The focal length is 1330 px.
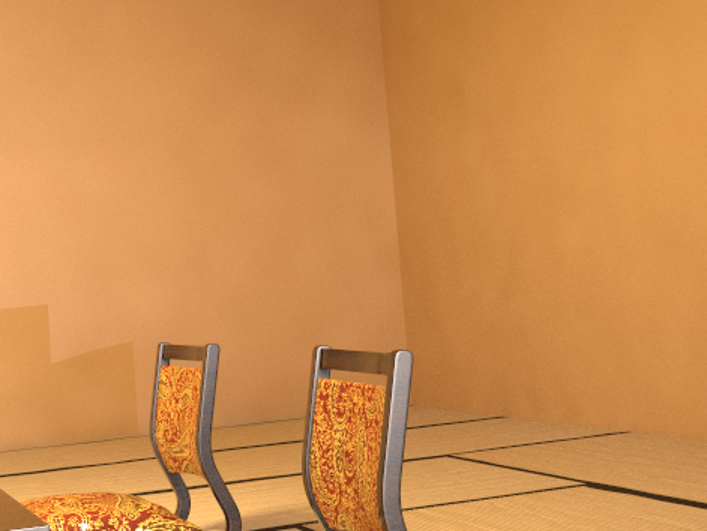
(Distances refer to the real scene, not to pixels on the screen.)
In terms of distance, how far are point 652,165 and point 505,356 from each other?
1.41 metres

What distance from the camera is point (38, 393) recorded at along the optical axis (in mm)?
6354

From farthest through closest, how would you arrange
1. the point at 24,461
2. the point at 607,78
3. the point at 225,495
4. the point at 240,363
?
the point at 240,363, the point at 24,461, the point at 607,78, the point at 225,495

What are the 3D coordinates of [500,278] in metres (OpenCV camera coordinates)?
(0.67, 0.06, 6.21)

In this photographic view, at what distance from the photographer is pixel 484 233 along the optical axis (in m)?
6.32

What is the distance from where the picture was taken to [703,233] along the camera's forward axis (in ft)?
16.1

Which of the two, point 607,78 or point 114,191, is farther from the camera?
point 114,191

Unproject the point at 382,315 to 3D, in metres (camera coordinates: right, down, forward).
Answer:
(0.15, 0.27, 7.11)

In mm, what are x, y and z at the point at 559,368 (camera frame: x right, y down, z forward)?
(872, 441, 5809)

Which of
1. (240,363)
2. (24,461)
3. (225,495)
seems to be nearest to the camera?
(225,495)

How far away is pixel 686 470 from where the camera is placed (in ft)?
14.1

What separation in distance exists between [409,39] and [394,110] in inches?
15.9

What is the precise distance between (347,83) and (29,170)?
177 centimetres

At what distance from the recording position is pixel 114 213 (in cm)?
655

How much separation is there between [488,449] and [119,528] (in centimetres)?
224

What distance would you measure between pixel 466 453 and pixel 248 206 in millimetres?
2270

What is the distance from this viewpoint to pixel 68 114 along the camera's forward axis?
21.3ft

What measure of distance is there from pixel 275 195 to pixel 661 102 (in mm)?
2402

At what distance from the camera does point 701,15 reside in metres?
4.83

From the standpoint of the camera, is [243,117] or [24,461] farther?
[243,117]

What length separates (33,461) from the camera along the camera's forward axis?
227 inches

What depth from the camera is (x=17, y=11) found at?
6.40 metres
